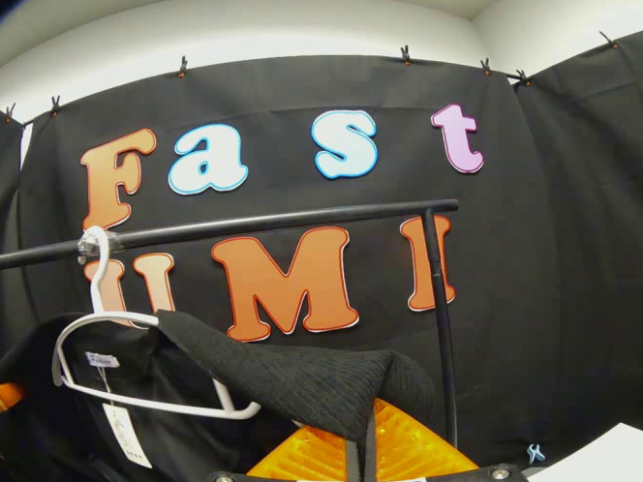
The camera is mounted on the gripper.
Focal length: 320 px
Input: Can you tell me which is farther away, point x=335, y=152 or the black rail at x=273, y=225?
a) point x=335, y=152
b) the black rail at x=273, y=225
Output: a) point x=335, y=152
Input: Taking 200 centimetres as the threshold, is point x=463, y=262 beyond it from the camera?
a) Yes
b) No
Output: b) No
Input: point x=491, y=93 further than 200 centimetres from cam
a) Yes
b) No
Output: b) No
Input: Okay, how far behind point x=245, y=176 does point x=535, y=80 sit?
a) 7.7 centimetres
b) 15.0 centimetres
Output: b) 15.0 centimetres
